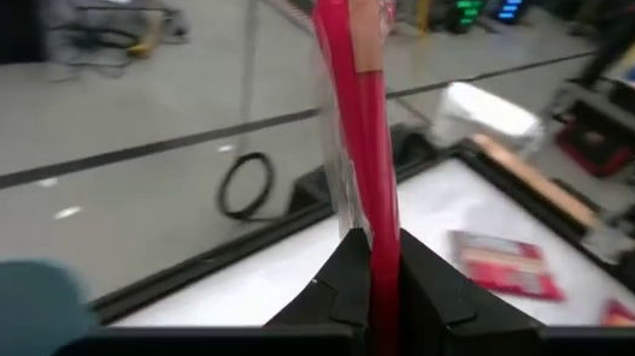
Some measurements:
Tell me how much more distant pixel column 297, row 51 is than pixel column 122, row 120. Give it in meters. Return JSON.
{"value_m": 1.10}
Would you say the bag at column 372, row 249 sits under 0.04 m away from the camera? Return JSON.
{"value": false}
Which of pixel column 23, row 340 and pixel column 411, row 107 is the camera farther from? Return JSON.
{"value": "pixel column 411, row 107"}
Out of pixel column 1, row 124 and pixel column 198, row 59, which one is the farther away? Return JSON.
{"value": "pixel column 198, row 59"}
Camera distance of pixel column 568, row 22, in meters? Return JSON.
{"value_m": 4.61}
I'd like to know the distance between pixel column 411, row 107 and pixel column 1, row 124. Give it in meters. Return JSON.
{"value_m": 2.26}
